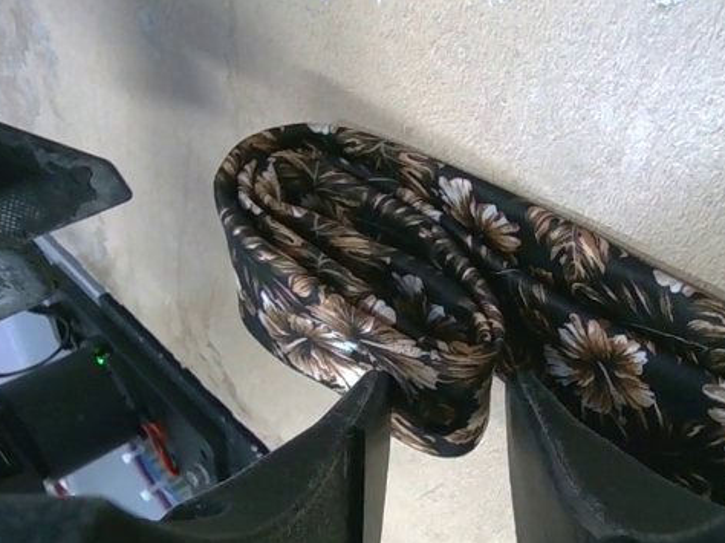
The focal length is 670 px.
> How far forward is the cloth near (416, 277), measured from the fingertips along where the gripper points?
I'd say 1.5 centimeters.
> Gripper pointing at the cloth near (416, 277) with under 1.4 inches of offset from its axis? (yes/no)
Yes.
